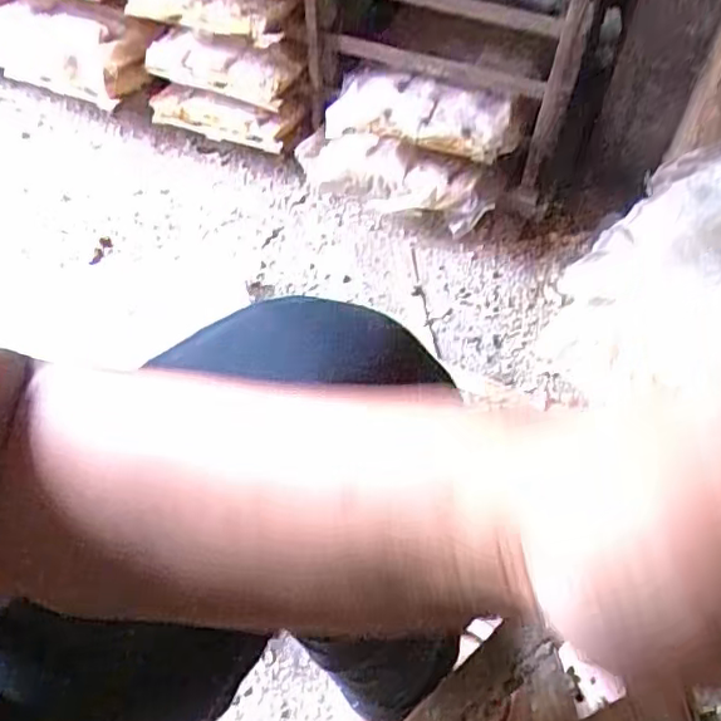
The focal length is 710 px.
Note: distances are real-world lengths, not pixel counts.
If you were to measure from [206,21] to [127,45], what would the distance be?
18.4cm

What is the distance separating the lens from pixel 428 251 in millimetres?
1063

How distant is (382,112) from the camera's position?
3.132ft

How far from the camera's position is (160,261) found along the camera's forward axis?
112.1cm

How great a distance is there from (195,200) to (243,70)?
0.809ft

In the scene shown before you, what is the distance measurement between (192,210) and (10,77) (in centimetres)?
45.7

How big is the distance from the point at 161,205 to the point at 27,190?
0.244 metres

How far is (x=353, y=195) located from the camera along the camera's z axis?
3.492 ft

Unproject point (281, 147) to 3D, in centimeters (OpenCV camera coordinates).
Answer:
(-12.4, -33.7, 112.0)

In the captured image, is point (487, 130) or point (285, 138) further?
point (285, 138)

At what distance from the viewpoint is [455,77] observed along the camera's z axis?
3.092ft

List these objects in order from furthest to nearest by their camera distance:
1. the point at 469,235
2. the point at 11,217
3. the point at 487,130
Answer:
the point at 11,217
the point at 469,235
the point at 487,130

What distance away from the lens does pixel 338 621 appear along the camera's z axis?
0.631 ft

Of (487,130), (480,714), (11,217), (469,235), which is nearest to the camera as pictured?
(480,714)

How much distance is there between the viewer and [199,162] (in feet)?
3.996

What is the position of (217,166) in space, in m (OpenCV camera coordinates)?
(-0.243, -0.330, 1.205)

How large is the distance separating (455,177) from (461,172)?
0.012 meters

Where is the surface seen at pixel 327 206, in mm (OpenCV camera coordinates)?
(-52, -241, 1110)

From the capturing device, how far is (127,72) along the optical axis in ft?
3.757

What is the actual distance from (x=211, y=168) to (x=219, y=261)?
187 mm

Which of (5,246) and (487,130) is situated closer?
(487,130)

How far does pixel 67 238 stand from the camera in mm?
1105
